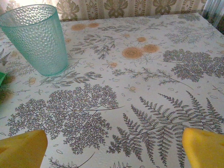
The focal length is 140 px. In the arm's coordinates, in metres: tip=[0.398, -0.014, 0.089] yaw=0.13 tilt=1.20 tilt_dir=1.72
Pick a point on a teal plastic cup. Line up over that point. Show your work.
Teal plastic cup: at (36, 38)
Spot straight below the gripper: (117, 164)
Offset right in the picture ≈ -0.102 m
Offset up in the picture ≈ 0.131 m
Picture right, in the arm's axes = (cos(yaw), sin(yaw)) = (cos(0.13), sin(0.13)) = (0.992, 0.130)
Picture up, in the arm's axes = (-sin(yaw), cos(yaw)) = (-0.130, 0.992)
Move = offset right × picture right + offset up × picture up = -0.102 × (0.992, 0.130) + 0.131 × (-0.130, 0.992) = (-0.118, 0.117) m
Target = tip + move = (0.398, -0.014) + (-0.118, 0.117) = (0.280, 0.103) m
Length of the move = √((-0.118)² + 0.117²) = 0.166 m
Already lined up (within 0.02 m)? 0.166 ≥ 0.02, so no
